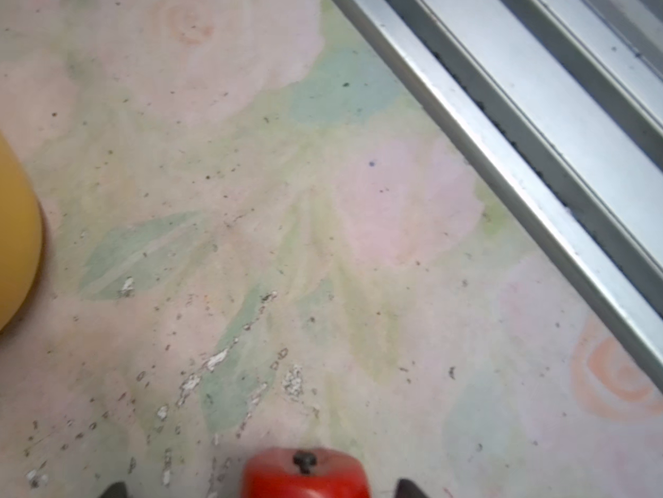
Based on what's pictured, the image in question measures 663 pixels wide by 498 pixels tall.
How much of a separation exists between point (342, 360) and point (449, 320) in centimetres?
3.7

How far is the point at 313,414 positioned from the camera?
4.39 inches

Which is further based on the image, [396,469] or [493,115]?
[493,115]

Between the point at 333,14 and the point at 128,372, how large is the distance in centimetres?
14.2

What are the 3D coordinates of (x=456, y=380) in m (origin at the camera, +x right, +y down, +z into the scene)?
(0.038, 0.040, 0.120)

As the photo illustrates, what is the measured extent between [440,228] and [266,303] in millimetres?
63

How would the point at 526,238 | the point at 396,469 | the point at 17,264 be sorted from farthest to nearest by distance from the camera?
the point at 526,238 → the point at 396,469 → the point at 17,264

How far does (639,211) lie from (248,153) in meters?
0.131

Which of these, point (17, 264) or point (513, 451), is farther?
point (513, 451)

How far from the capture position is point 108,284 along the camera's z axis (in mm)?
111

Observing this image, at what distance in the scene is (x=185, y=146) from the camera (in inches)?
4.92

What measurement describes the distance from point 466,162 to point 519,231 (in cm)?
2.8

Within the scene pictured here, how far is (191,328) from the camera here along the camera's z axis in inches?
4.41

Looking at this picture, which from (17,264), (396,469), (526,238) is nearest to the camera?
(17,264)

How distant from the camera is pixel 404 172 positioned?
0.134 m

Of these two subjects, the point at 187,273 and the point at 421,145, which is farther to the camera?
the point at 421,145

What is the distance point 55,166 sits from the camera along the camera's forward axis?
117 mm

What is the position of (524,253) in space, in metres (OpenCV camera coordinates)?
(0.061, 0.002, 0.133)

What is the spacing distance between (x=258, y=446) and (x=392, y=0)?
160mm

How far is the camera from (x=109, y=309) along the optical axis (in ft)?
0.359

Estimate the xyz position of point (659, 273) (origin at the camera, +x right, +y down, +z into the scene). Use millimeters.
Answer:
(101, 8, 137)

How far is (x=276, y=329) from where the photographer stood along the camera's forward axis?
11.6 cm

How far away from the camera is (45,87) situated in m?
0.123
